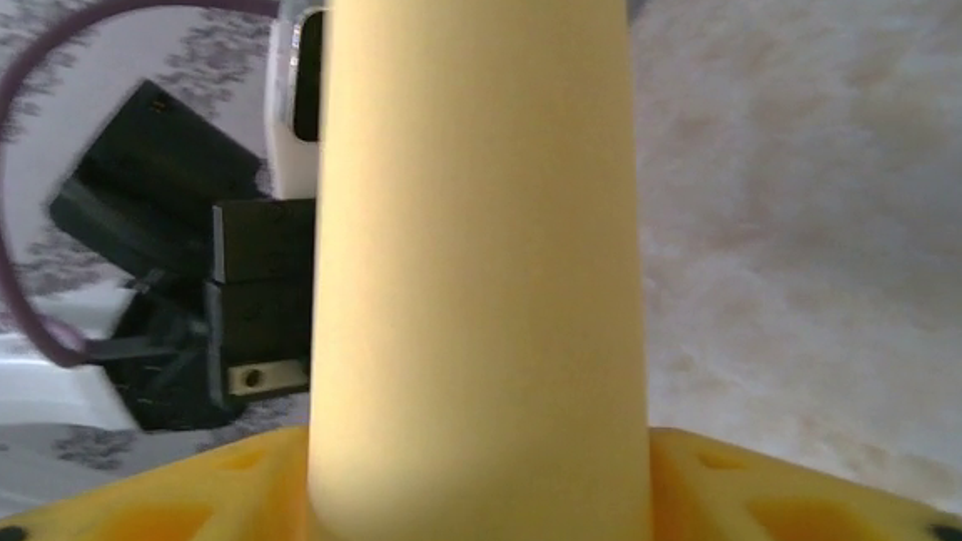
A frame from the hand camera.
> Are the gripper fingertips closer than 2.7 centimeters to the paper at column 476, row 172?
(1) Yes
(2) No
(2) No
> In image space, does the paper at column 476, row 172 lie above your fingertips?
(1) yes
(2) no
(1) yes
